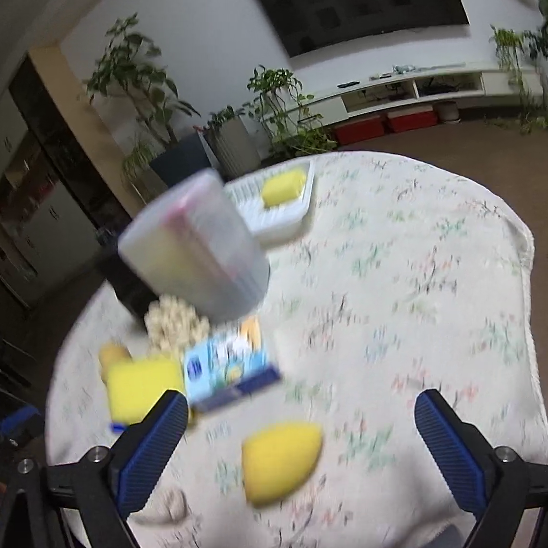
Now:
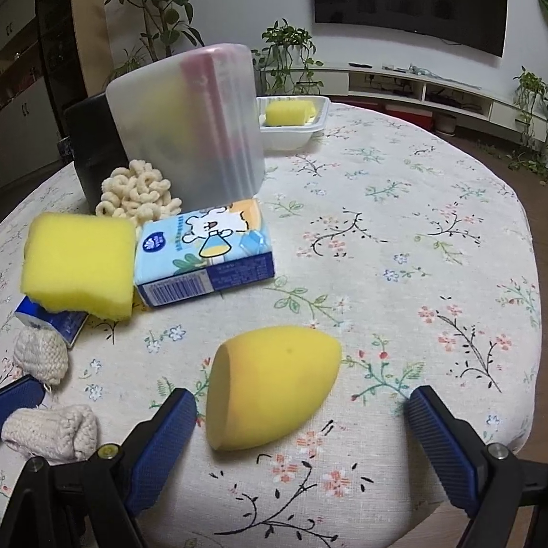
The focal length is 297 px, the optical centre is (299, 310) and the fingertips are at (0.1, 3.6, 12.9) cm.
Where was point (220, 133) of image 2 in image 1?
[216, 267]
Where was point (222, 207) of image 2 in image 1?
[235, 329]
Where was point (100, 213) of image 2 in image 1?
[151, 344]
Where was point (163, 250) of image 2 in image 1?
[201, 373]
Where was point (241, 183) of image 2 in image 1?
[249, 294]
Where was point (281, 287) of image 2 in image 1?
[289, 384]
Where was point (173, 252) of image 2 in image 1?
[208, 374]
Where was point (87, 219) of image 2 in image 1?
[144, 364]
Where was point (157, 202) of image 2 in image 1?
[189, 327]
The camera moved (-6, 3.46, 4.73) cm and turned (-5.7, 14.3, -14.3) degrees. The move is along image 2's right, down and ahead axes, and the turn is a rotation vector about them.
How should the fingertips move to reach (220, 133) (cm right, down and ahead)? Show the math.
Match in image 1: (216, 267)
Lens distortion: too large to triangulate
Depth: about 16.8 cm
Right of the camera: about -5.4 cm
Down from the camera: about -11.9 cm
Offset = (right, down, depth) - fingertips = (-5.4, -11.9, 16.8) - (0.1, 3.6, 12.9) = (-5.5, -15.5, 3.9) cm
Would the fingertips close on that exact spot? no
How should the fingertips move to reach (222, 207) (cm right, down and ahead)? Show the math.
Match in image 1: (235, 329)
Lens distortion: small
With the camera's turn undone = (235, 329) rotated by (5.7, -14.3, 14.3) degrees = (153, 272)
Disparity in x = 153 - 222 = -69 px
Pixels from centre = 153 - 299 = -146 px
Depth = (focal length * move right - pixels from centre * move ahead) / disparity = (297 * (-6) - (-146) * 4.73) / (-69) = (-1782 - (-690.58)) / (-69) = -1091.42 / (-69) = 15.8 cm
Right of the camera: about -4.4 cm
Down from the camera: about -5.9 cm
Offset = (right, down, depth) - fingertips = (-4.4, -5.9, 15.8) - (0.1, 3.6, 12.9) = (-4.5, -9.5, 2.9) cm
Would the fingertips close on that exact spot? no
